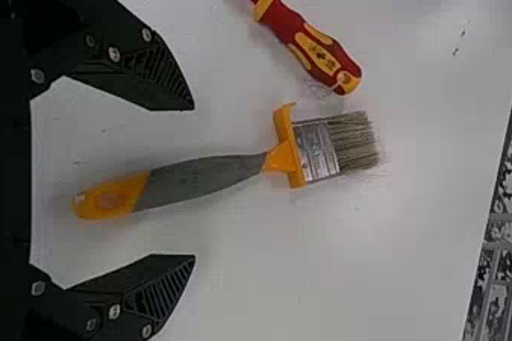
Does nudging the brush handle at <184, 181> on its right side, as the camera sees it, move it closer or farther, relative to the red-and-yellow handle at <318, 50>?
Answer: Farther
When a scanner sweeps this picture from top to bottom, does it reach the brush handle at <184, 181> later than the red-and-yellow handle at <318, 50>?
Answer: Yes
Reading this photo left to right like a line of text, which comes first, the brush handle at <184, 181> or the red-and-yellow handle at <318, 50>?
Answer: The brush handle
